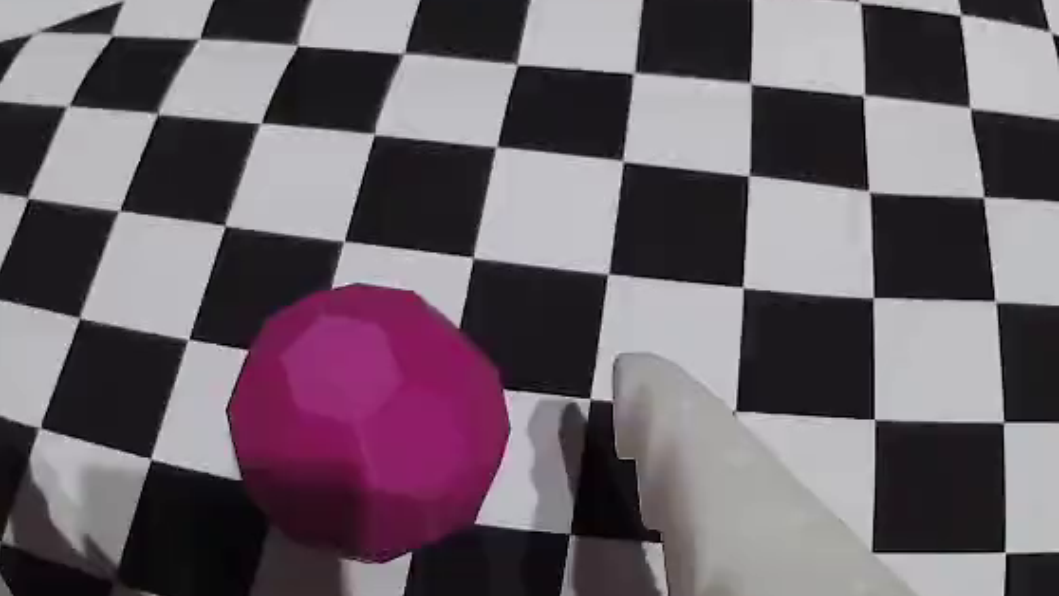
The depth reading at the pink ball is 4.3 inches.
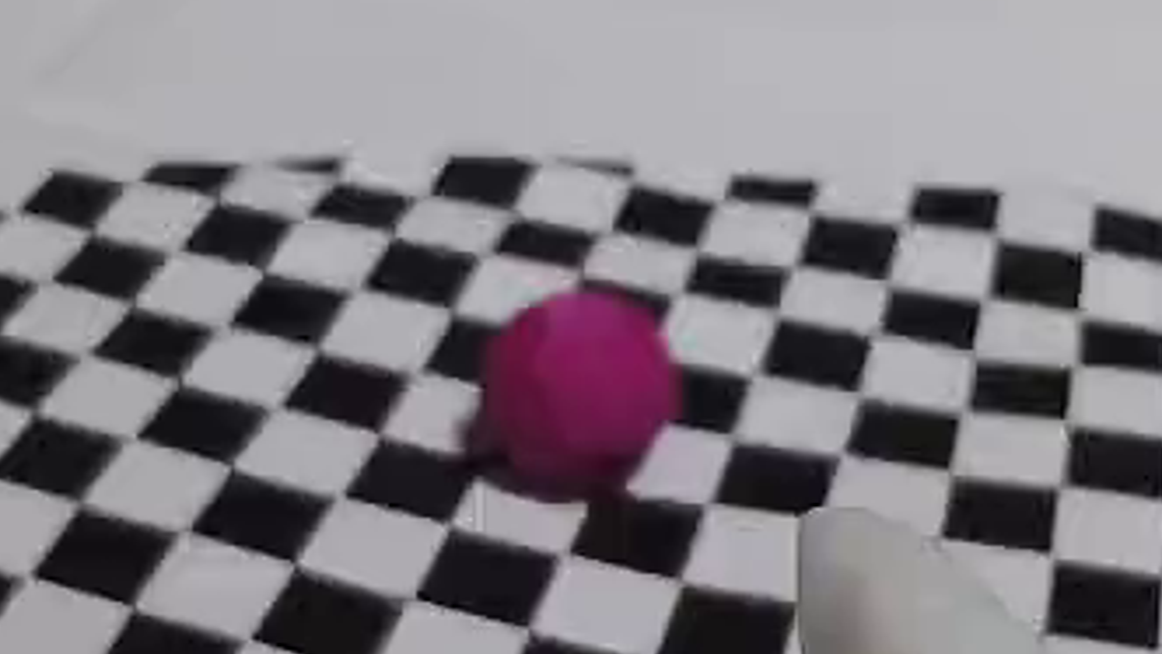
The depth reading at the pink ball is 12.4 inches.
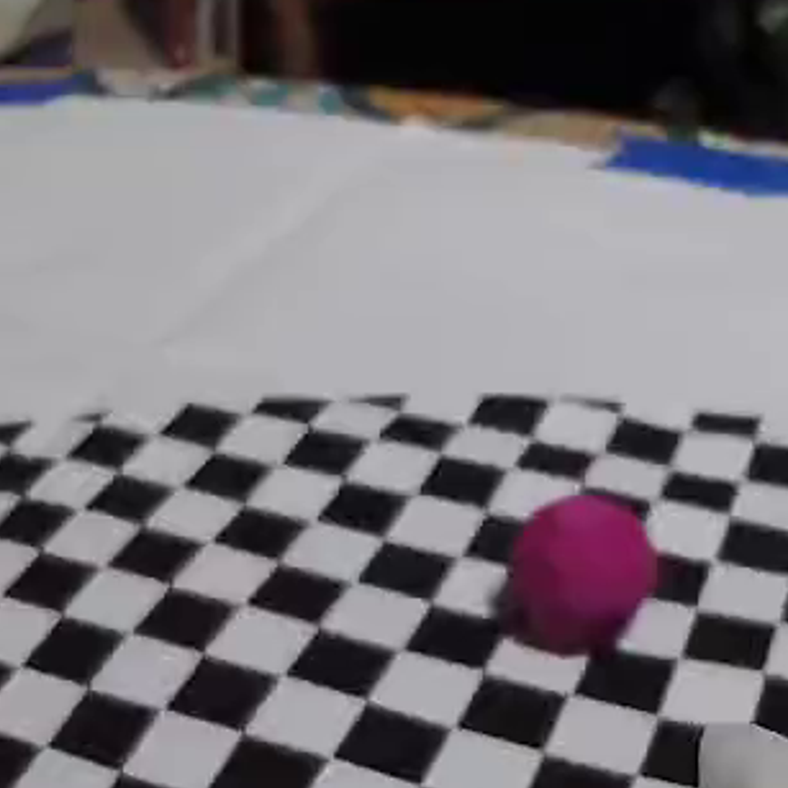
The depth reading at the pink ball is 12.1 inches.
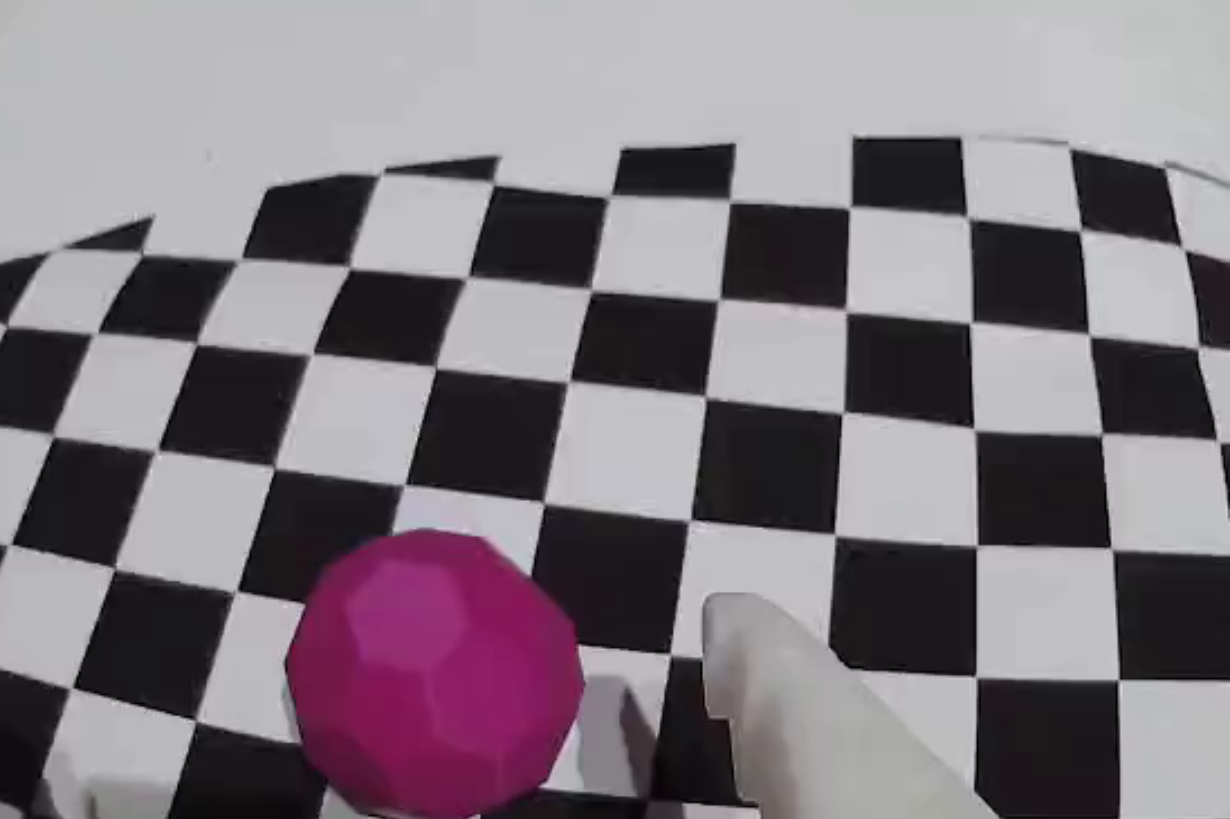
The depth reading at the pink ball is 4.9 inches.
